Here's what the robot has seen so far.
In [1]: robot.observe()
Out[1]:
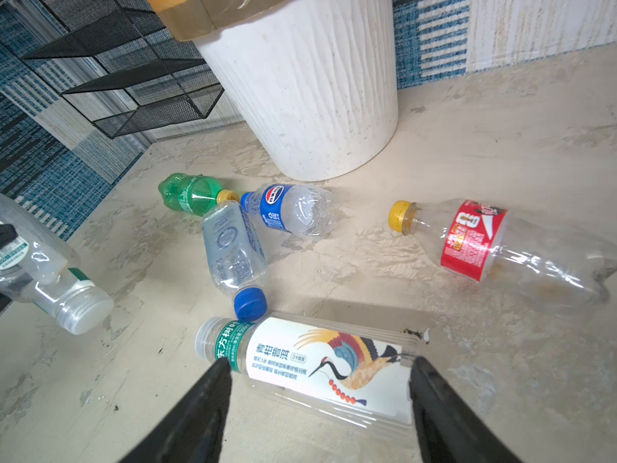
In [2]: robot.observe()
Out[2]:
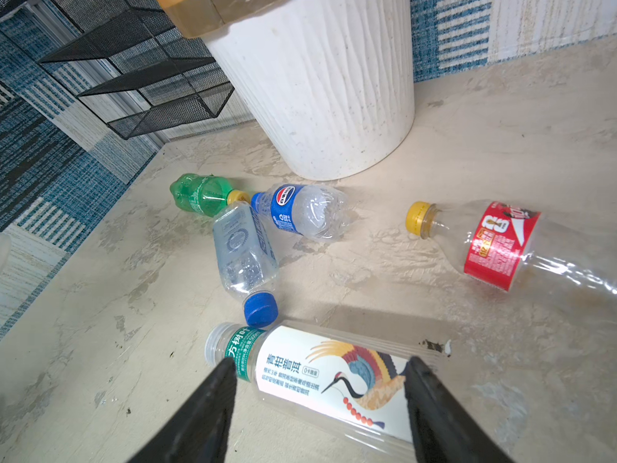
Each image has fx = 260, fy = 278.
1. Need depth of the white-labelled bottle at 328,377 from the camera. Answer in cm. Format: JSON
{"answer_cm": 17.0}
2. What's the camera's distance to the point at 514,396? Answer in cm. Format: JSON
{"answer_cm": 17.3}
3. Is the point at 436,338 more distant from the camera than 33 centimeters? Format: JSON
{"answer": false}
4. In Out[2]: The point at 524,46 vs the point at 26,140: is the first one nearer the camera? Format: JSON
{"answer": true}
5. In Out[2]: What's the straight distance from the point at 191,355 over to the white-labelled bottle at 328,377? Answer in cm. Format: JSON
{"answer_cm": 20.7}
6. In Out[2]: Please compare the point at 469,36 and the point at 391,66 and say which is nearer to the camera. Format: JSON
{"answer": "point at 391,66"}
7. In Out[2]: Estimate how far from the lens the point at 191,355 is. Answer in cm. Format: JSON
{"answer_cm": 30.9}
